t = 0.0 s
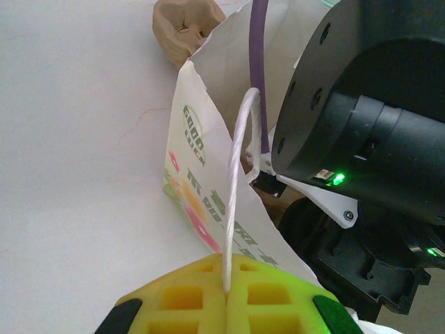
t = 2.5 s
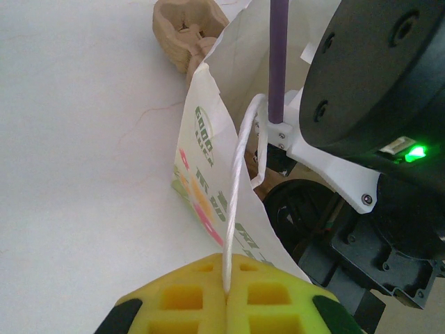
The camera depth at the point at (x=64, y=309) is 30 cm.
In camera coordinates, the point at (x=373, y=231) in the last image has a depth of 15 cm.
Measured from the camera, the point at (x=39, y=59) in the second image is 40 cm away.
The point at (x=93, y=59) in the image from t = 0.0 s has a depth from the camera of 43 cm.
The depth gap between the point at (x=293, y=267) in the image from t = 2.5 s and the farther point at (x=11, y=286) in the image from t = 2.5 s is 15 cm.
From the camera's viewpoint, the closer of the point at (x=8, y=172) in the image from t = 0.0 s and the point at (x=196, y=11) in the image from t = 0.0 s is the point at (x=8, y=172) in the image from t = 0.0 s.
